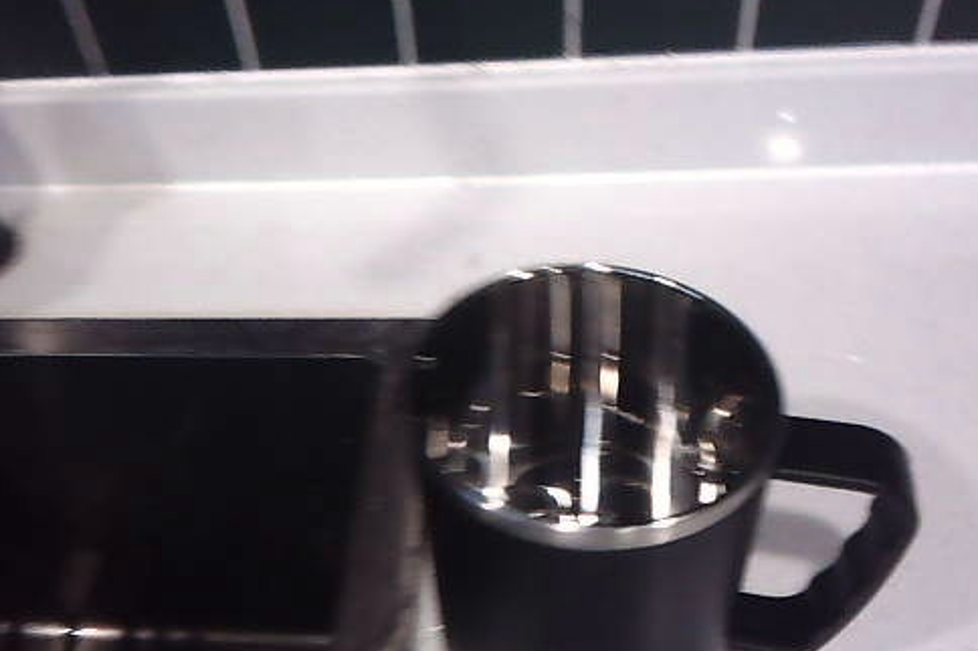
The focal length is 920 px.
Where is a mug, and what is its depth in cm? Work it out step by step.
Pixel: (607, 431)
Edges: (511, 273), (732, 649)
Apparent size = sqrt((732 - 511)^2 + (649 - 273)^2) = 436 px
Real size: about 11.7 cm
Depth = focal length * real size / apparent size = 920 * 11.7 / 436 = 24.7 cm
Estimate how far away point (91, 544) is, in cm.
45.6
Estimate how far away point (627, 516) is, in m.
0.232
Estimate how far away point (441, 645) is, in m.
0.285
